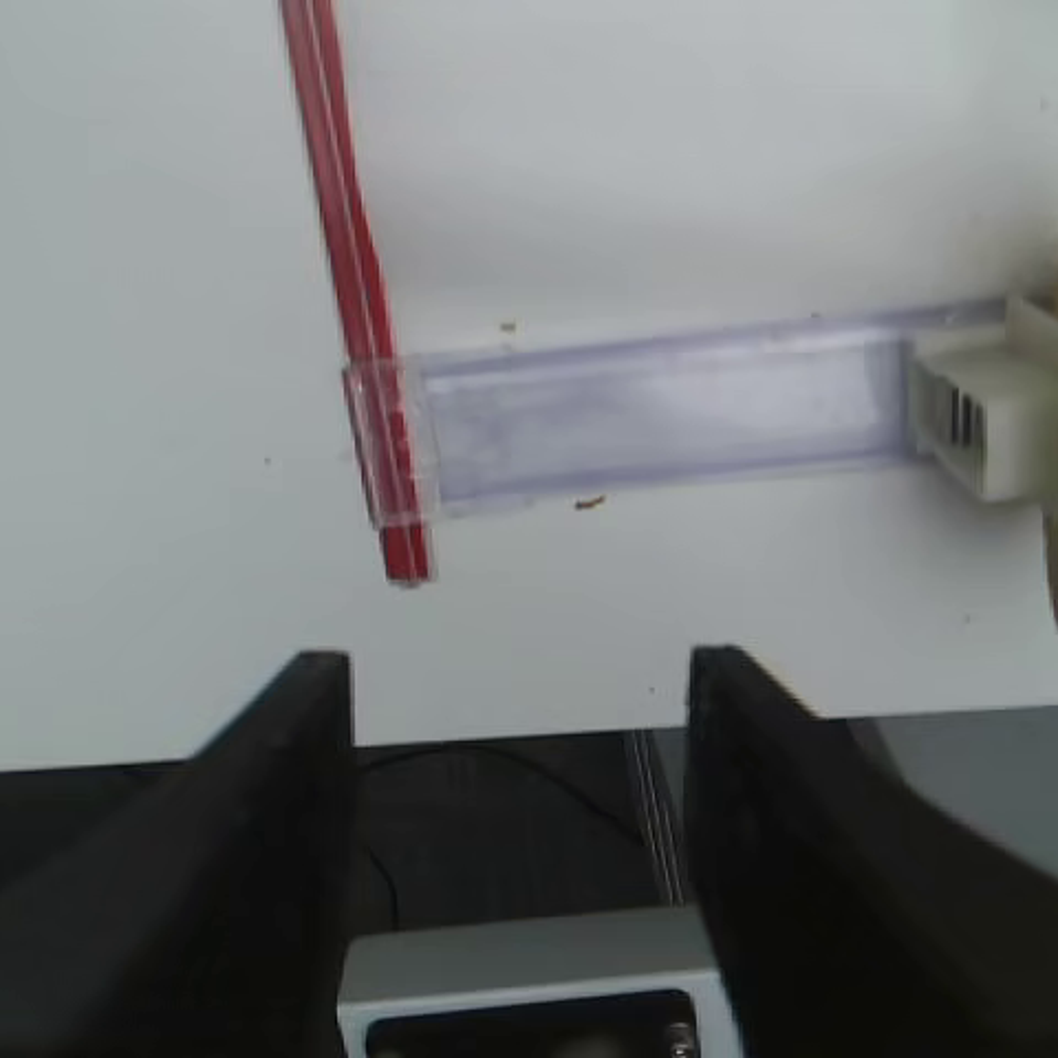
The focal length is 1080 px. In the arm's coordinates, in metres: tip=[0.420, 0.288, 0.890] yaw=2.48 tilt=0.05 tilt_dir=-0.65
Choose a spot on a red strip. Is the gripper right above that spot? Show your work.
Red strip: pixel (314, 42)
Going straight down, the gripper lands at: (541, 393)
Gap right in the picture: about -0.046 m
Gap up in the picture: about 0.072 m
Picture right, in the arm's axes = (cos(yaw), sin(yaw)) = (cos(2.48), sin(2.48)) = (-0.789, 0.614)
Picture up, in the arm's axes = (-sin(yaw), cos(yaw)) = (-0.614, -0.789)
Move = gap right * picture right + gap up * picture up = -0.046 * (-0.789, 0.614) + 0.072 * (-0.614, -0.789) = (-0.008, -0.085) m
Target = tip + move = (0.420, 0.288) + (-0.008, -0.085) = (0.412, 0.203) m
Distance to move = sqrt((-0.008)^2 + (-0.085)^2) = 0.085 m
Lined up (within 0.02 m)? 0.085 >= 0.02, so no
